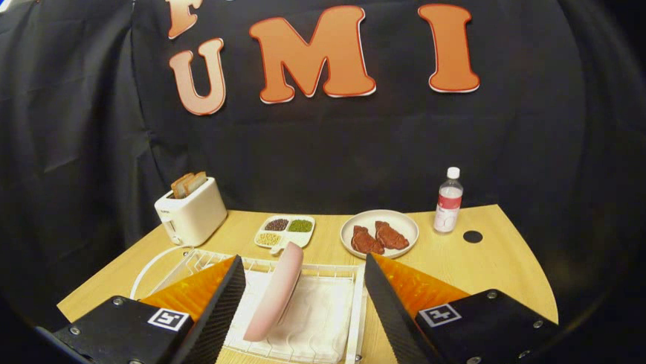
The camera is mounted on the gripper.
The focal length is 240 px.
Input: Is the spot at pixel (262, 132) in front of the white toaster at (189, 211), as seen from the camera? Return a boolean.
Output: False
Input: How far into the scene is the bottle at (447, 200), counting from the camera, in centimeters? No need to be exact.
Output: Around 50 cm.
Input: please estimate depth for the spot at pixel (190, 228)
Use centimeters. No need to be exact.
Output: Around 55 cm.
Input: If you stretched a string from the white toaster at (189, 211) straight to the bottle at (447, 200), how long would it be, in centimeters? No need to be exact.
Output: Around 62 cm.
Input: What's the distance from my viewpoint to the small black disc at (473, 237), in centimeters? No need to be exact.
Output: Around 52 cm.
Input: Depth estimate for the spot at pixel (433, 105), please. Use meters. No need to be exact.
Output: Around 0.57 m.
